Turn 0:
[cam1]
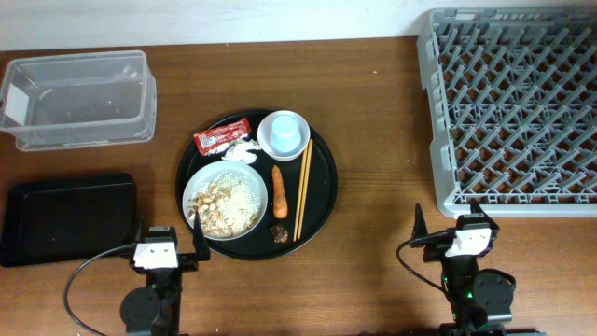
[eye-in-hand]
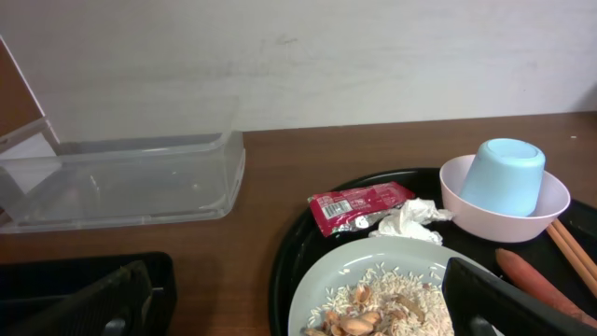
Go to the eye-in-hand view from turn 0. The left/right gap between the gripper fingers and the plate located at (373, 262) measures 75 mm right.
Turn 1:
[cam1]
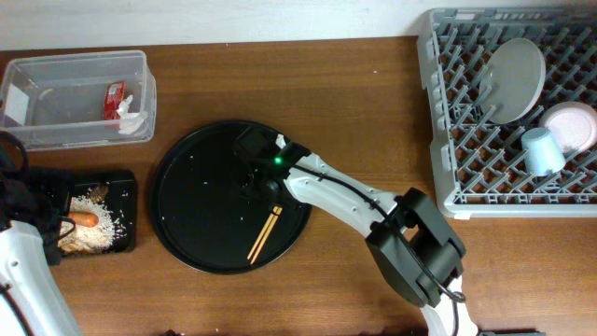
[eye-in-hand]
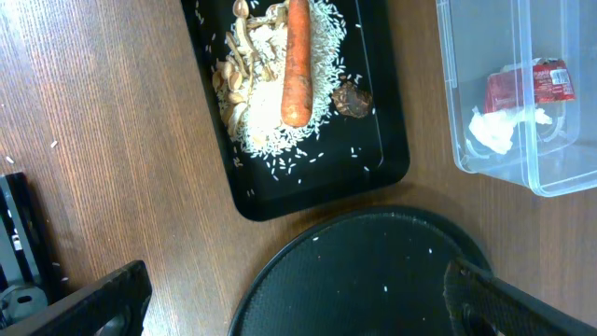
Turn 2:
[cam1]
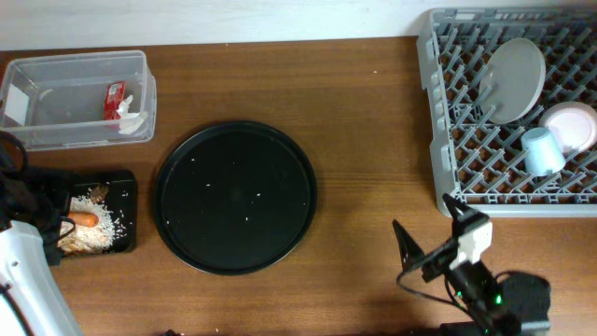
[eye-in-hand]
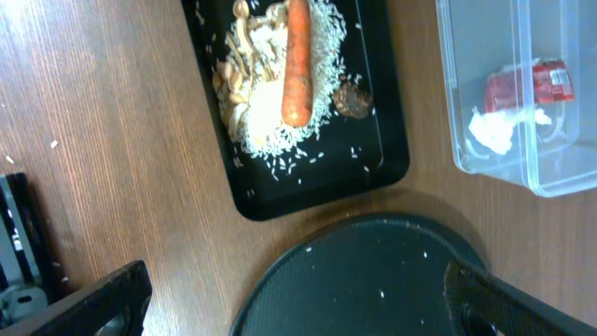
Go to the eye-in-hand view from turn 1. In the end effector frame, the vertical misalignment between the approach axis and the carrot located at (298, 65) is 36 mm up.
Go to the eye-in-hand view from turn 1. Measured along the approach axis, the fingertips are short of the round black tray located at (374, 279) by 205 mm.
